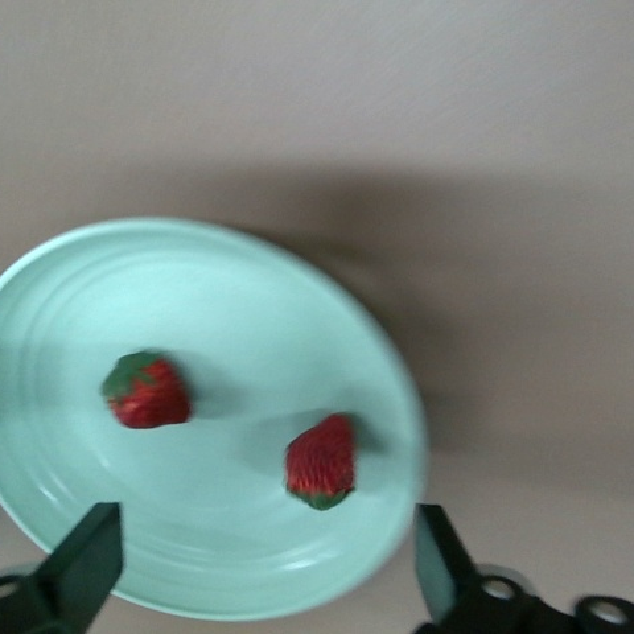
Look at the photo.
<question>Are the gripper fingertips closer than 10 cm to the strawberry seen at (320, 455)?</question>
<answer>yes</answer>
